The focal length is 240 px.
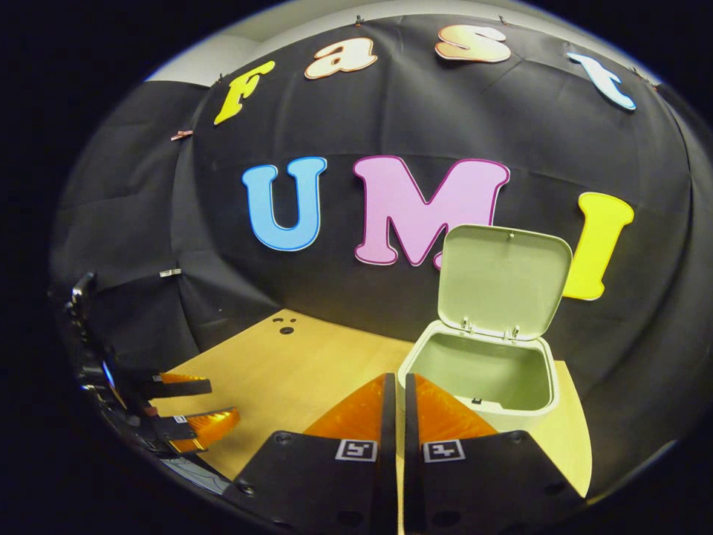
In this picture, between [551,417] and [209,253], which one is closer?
[551,417]

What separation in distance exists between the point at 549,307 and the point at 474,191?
0.980ft

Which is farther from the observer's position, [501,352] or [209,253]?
[209,253]

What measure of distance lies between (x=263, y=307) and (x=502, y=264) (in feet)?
2.97

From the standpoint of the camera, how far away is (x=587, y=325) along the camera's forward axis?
0.38 metres

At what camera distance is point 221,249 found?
0.85 m

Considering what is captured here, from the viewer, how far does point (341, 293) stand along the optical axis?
0.73 meters

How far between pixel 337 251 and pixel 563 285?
21.02 inches

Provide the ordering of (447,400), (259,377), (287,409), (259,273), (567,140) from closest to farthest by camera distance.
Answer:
(447,400) < (567,140) < (287,409) < (259,377) < (259,273)

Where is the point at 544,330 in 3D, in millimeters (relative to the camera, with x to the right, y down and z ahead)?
(276, 107, 262)

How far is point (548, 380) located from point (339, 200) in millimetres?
584

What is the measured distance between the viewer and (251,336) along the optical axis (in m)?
0.75

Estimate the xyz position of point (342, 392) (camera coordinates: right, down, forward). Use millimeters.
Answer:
(-46, 337, 501)

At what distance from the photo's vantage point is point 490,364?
1.121 feet

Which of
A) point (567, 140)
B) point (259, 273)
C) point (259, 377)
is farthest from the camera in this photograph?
point (259, 273)

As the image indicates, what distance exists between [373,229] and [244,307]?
2.282ft

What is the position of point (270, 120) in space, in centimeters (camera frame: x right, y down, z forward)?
(-29.7, -51.6, 57.3)

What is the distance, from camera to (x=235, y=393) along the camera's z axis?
0.47 m

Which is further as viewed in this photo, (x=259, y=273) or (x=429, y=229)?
(x=259, y=273)

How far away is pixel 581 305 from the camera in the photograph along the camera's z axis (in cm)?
37.4

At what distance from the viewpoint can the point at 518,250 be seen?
26.1 centimetres

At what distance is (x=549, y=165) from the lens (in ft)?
1.04

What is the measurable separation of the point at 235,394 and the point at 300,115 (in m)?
0.84
